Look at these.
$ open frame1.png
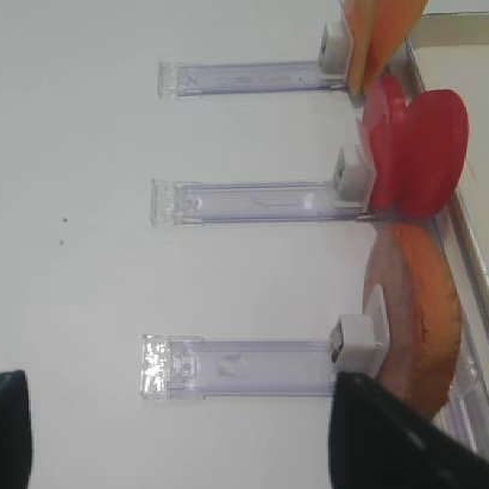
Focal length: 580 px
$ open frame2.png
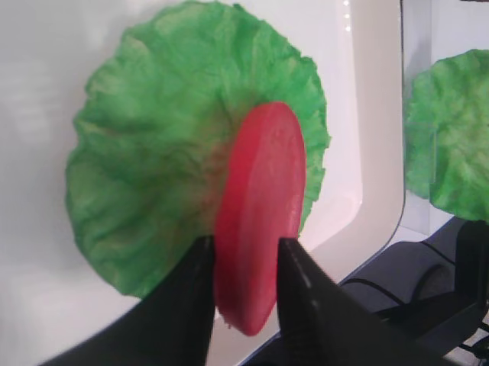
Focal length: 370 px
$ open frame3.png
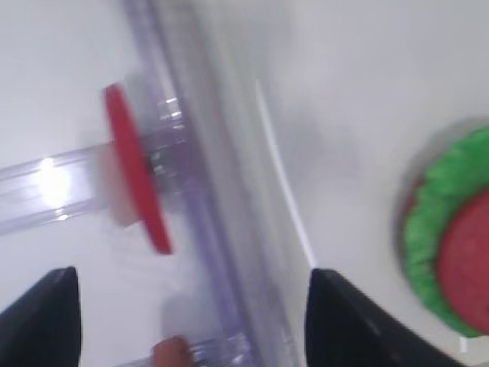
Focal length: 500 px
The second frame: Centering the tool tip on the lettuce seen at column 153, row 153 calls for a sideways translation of 3 cm to the left.
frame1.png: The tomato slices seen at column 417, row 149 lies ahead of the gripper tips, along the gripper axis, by 24 cm.
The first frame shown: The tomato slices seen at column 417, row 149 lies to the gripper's right.
